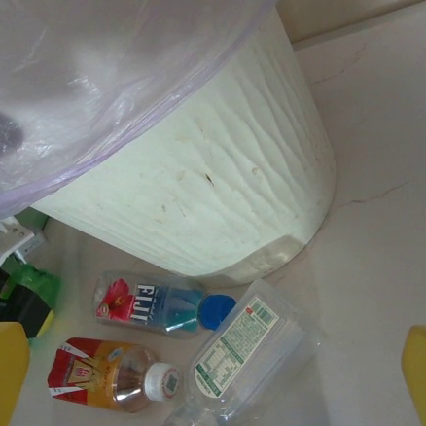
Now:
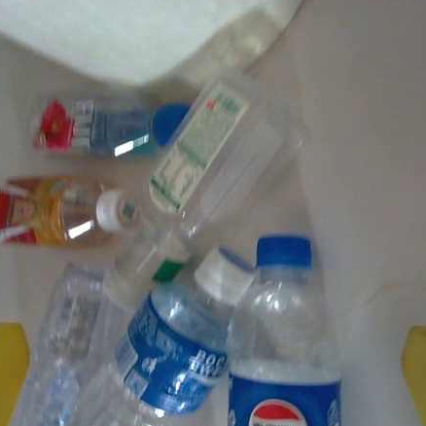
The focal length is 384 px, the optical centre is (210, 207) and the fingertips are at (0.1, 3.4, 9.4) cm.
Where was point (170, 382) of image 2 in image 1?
out of view
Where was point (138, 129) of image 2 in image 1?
[188, 313]
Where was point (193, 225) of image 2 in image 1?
[230, 410]
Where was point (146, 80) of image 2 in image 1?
[199, 275]
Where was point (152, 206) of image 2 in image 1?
[195, 388]
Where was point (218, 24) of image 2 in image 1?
[259, 246]
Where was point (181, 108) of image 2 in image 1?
[224, 299]
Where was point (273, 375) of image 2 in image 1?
out of view
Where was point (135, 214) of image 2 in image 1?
[176, 387]
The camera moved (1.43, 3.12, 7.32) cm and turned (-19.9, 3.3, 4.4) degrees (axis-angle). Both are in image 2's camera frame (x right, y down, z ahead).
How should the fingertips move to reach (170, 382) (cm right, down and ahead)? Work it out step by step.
In image 1: out of view, so can't triangulate
Depth ~ 20.3 cm
Right of the camera = (x - centre x) * depth / focal length = (170 - 210) * 20.3 / 384 = -2.1 cm
Down from the camera = (y - centre y) * depth / focal length = (382 - 207) * 20.3 / 384 = 9.3 cm
Offset = (right, down, depth) - fingertips = (-2.1, 9.3, 20.3) - (0.1, 3.4, 9.4) = (-2.2, 5.9, 10.9) cm
Would the fingertips close on that exact spot? no
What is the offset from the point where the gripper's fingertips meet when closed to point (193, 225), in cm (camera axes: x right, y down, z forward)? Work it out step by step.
In image 1: (230, 410)
Lens distortion: small
With the camera's turn undone = (230, 410) rotated by (19.9, -3.3, -4.4) degrees = (216, 260)
Disparity in y = 260 - 225 = 35 px
Pixels from centre = 260 - 207 = 53 px
Depth = (focal length * move down - pixels from centre * move ahead) / disparity = (384 * 3.12 - 53 * 7.32) / 35 = (1198.08 - 387.96) / 35 = 810.12 / 35 = 23.1 cm
Right of the camera = (x - centre x) * depth / focal length = (193 - 210) * 23.1 / 384 = -1.0 cm
Down from the camera = (y - centre y) * depth / focal length = (225 - 207) * 23.1 / 384 = 1.1 cm
Offset = (right, down, depth) - fingertips = (-1.0, 1.1, 23.1) - (0.1, 3.4, 9.4) = (-1.1, -2.3, 13.7) cm
Would the fingertips close on that exact spot? no
